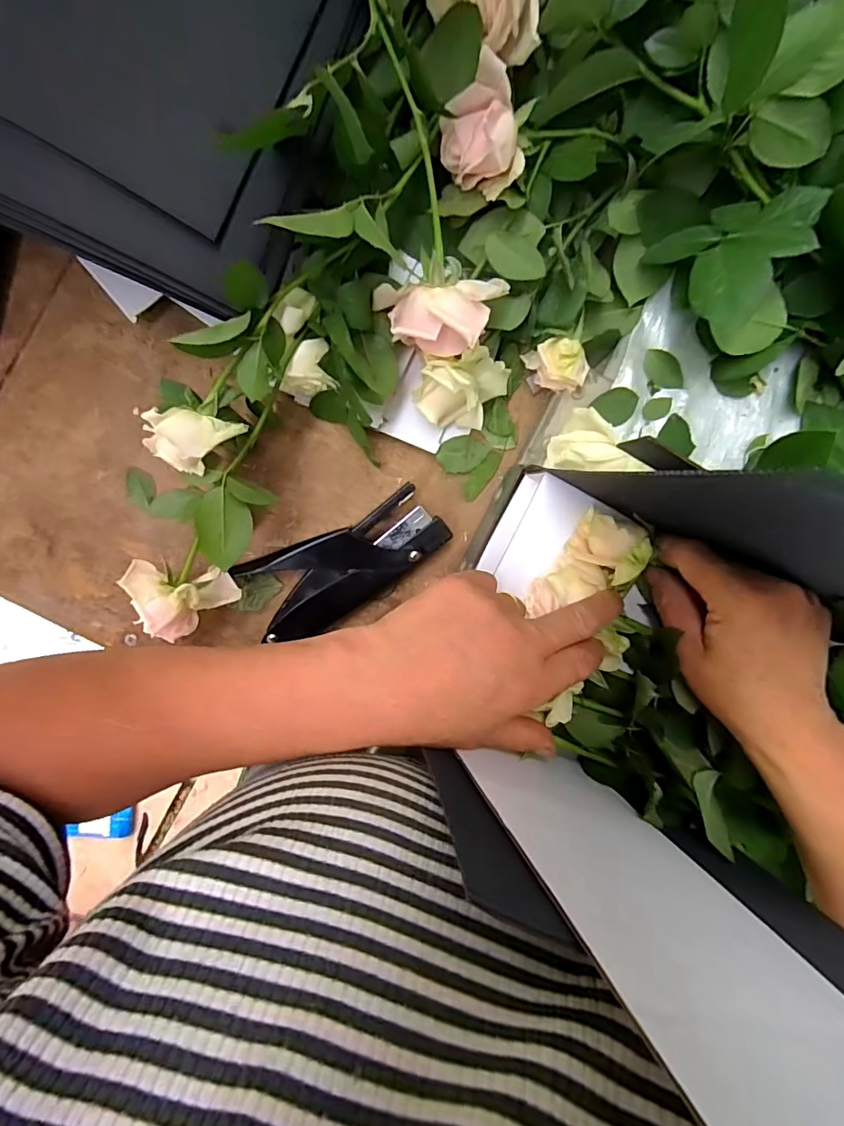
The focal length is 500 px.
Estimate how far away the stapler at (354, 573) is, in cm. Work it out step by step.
Edge pixels: (267, 626), (451, 538)
Real span ≈ 14.0 cm
Apparent span = √((451 - 267)² + (626 - 538)²) = 204 px
Depth = focal length · real span / apparent span = 500 · 14.0 / 204 = 34.3 cm
